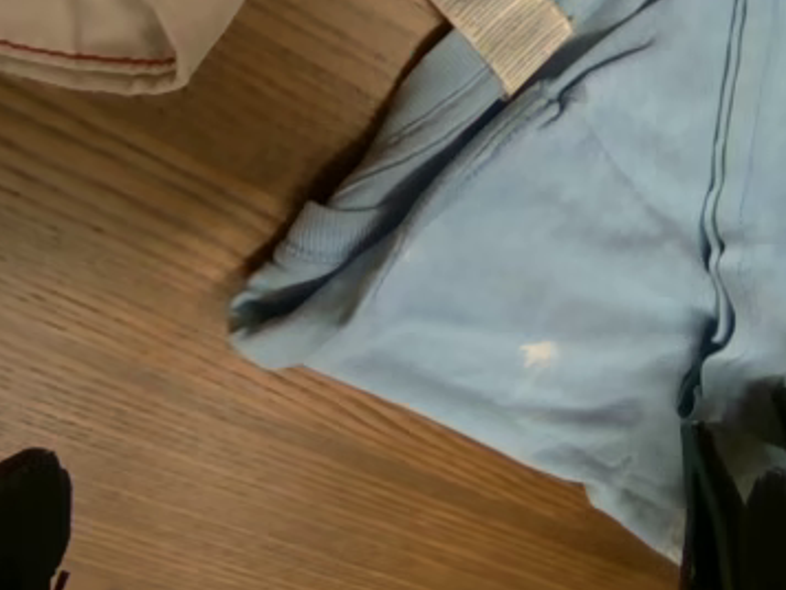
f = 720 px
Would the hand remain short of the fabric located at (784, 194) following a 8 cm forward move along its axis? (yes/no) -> yes
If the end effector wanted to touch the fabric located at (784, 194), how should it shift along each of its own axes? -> 12.8 cm right, 2.2 cm down, 15.5 cm forward
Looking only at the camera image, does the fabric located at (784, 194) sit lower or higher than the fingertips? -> higher
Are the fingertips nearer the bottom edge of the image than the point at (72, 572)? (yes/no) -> no
